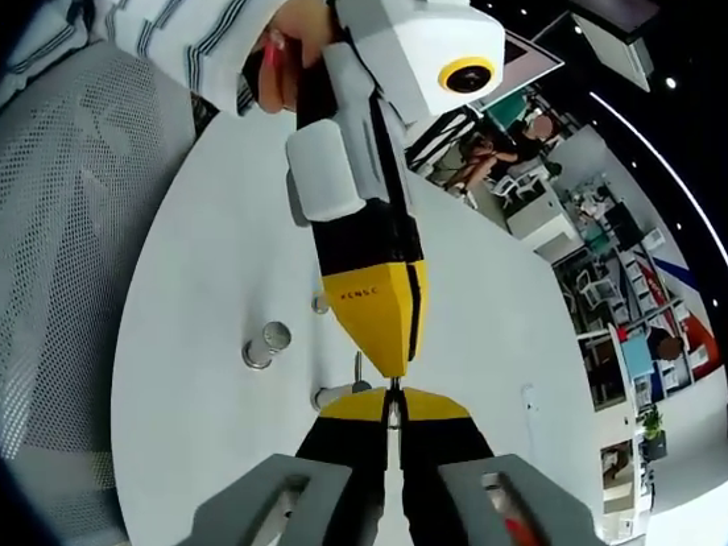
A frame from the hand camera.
| point (x=234, y=77) camera range | 8.8 cm |
| distant one of point (x=480, y=71), point (x=269, y=180) | Point (x=269, y=180) |
| distance from camera to point (x=508, y=273) | 60.2 cm |
| point (x=379, y=377) behind point (x=277, y=323) (depth) | 9.9 cm |
| point (x=475, y=176) to point (x=508, y=273) straight line | 171.3 cm |
| range to point (x=475, y=176) | 202.5 cm |
